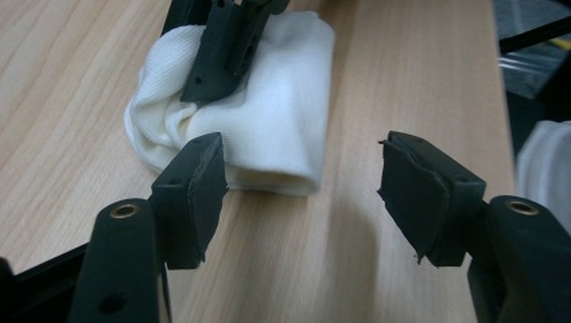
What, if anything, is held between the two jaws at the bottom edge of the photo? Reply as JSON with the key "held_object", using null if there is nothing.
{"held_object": null}
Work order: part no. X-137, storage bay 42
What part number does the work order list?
The work order lists part number X-137.
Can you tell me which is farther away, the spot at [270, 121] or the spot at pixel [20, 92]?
The spot at pixel [20, 92]
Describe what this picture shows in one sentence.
A black gripper reaches over a light wood-grain surface toward a folded white fabric item, which a second black gripper is touching from above.
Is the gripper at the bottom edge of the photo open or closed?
The gripper is open, with a wide gap between its two jaws.
